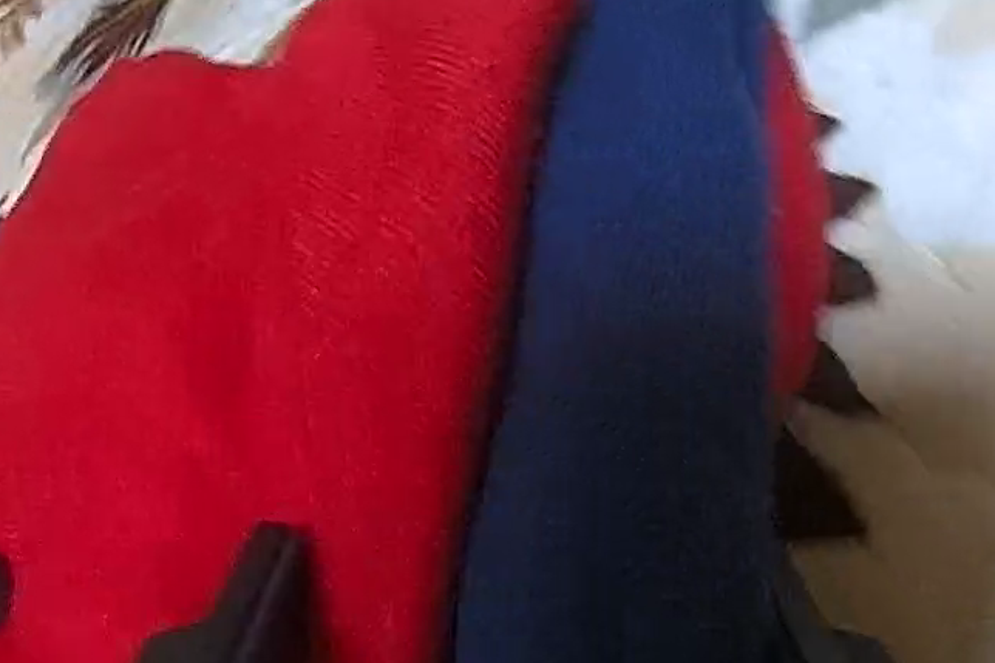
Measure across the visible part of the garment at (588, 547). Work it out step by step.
Real size ≈ 3.5 cm
Edges: (466, 542), (777, 555)
Size in the image = √((777 − 466)² + (555 − 542)²) = 311 px
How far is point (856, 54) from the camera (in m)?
0.168
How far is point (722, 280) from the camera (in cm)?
10.8
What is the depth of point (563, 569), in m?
0.098
